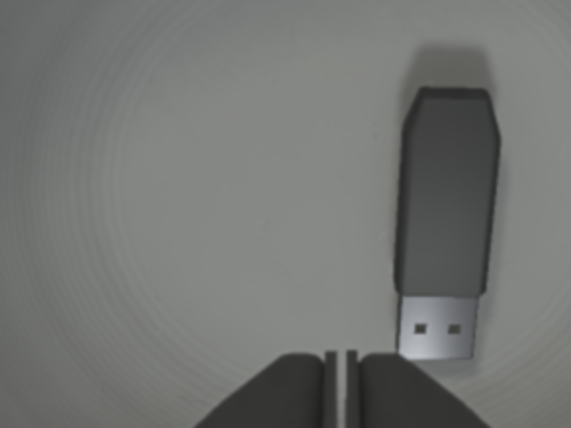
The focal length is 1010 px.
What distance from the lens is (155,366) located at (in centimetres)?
16.4

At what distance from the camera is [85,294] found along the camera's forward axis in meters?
0.158

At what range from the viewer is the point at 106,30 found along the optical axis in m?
0.138

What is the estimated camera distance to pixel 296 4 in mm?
140

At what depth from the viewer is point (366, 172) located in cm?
15.1

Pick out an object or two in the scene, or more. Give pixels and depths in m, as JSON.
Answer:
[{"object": "USB stick", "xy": [444, 219], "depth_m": 0.147}, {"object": "bowl", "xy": [251, 83], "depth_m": 0.145}]

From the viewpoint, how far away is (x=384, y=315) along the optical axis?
16.3 cm

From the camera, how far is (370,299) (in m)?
0.161
